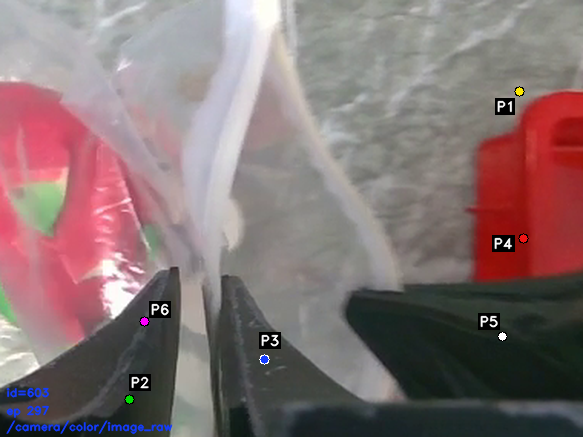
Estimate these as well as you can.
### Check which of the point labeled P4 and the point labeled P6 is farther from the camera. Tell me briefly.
Probably the point labeled P4.

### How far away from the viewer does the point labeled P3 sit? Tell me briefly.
Close to 3.6 inches.

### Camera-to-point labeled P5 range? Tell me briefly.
Looks like 6.2 inches.

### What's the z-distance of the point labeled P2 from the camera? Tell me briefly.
I'd estimate 2.9 inches.

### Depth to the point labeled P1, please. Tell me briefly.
I'd estimate 15.4 inches.

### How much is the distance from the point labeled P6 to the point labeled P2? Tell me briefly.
Around 1.2 inches.

